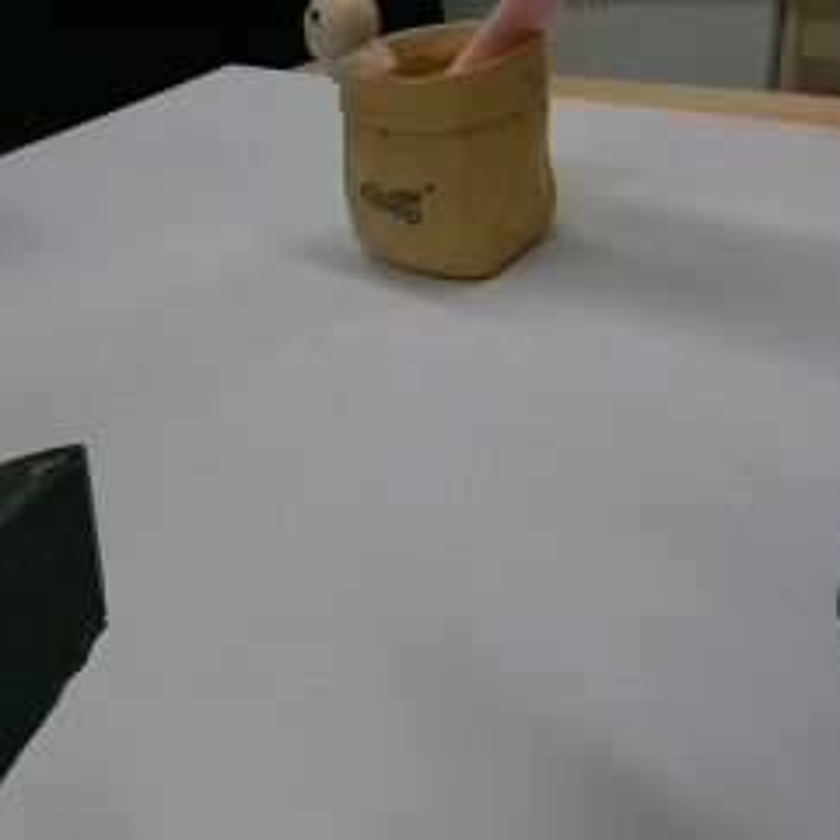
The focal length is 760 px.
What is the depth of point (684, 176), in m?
0.33
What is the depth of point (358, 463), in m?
0.22
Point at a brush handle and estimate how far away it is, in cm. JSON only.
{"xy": [498, 36], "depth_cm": 26.7}
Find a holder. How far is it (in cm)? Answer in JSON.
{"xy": [449, 155], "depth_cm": 26.1}
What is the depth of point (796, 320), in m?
0.23
